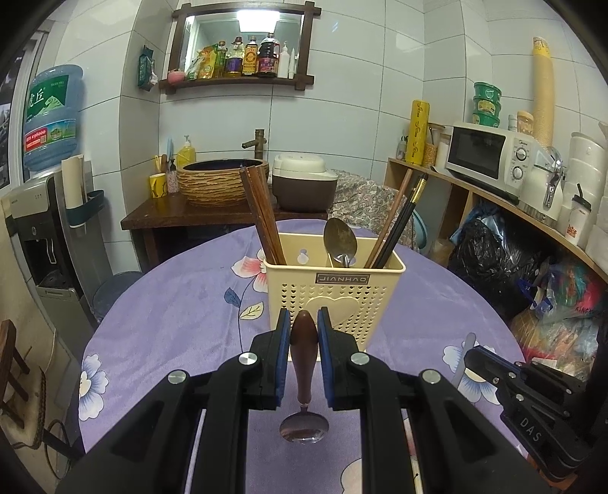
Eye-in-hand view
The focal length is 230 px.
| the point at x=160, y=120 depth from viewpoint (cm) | 88.2 |
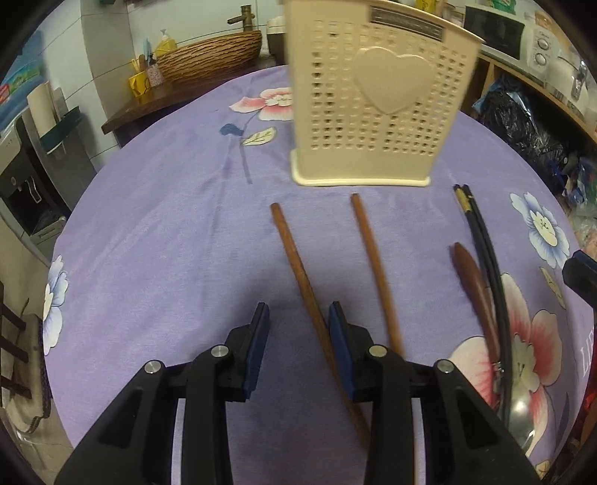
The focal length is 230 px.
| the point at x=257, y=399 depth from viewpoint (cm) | 10.0 |
